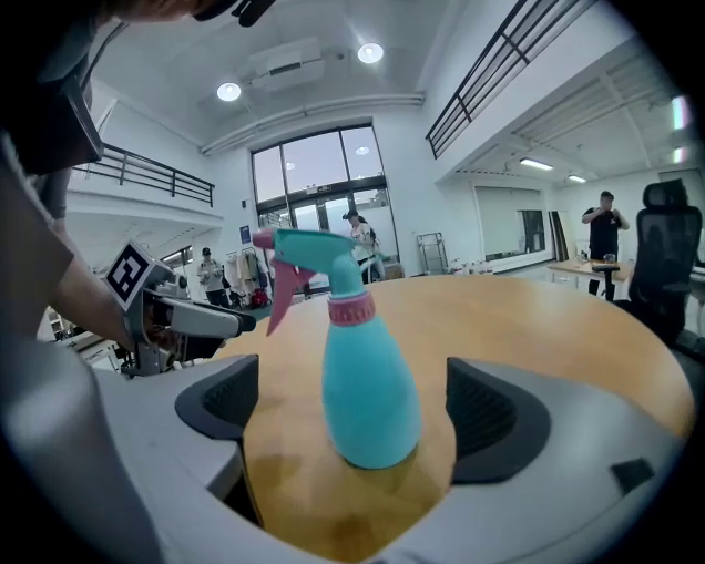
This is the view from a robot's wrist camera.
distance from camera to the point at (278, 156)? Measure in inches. approximately 138.4 inches
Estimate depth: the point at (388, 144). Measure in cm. approximately 331.2 centimetres
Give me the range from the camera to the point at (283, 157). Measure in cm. approximately 352.7 centimetres
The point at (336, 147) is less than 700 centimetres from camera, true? yes
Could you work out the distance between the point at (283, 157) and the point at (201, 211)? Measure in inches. approximately 94.9 inches
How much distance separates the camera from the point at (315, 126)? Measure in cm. approximately 320.4 centimetres
